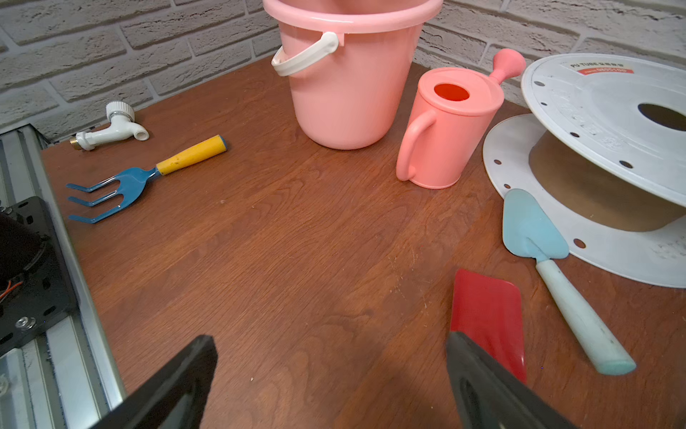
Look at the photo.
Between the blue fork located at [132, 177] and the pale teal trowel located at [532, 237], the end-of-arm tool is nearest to the pale teal trowel.
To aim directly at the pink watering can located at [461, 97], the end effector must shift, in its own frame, up.
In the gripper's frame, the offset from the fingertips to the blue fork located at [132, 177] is 12 in to the left, 1 in down and 11 in forward.
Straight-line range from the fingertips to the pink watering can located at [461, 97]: 12 in.
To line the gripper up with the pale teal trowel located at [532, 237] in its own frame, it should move 10 in to the right and 3 in down.
